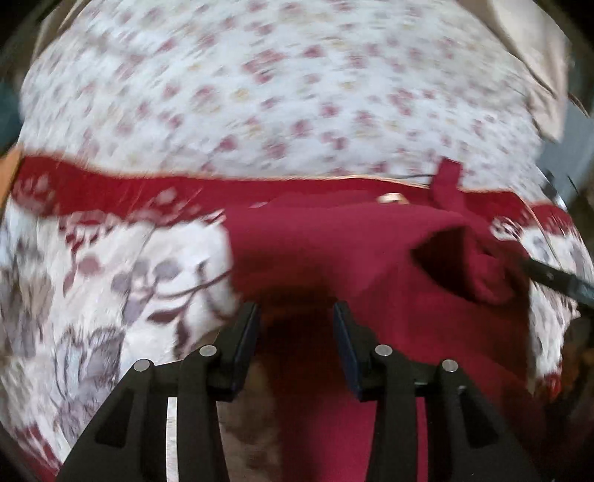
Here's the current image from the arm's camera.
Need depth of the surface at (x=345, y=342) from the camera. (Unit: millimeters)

90 mm.

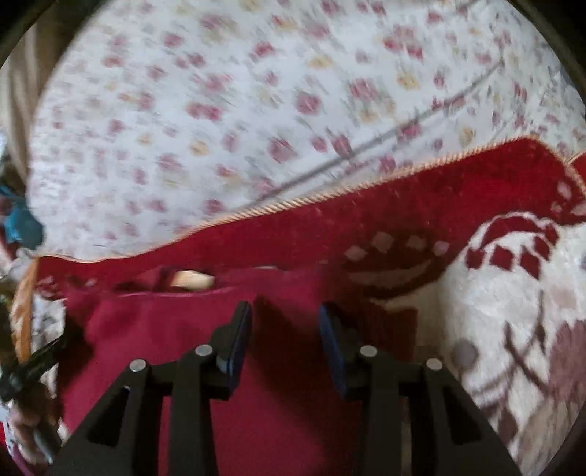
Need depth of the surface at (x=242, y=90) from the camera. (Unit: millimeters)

211 mm.

